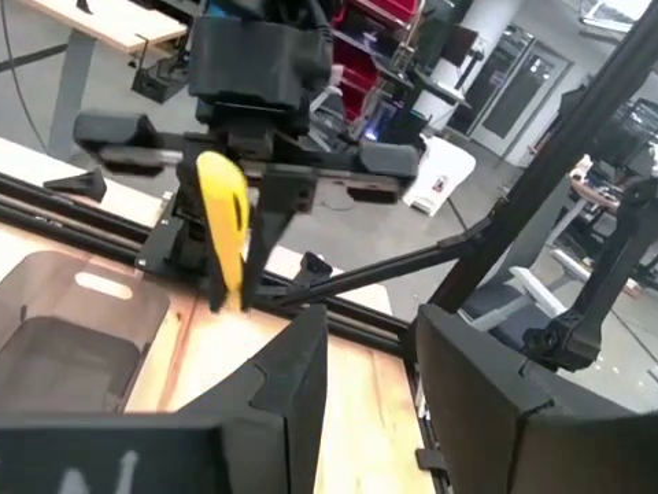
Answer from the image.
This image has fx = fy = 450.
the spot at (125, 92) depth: 2.9 meters.
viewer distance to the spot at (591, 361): 0.7 meters.
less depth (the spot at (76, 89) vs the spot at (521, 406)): The spot at (521, 406).
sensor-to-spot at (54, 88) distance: 2.6 meters.
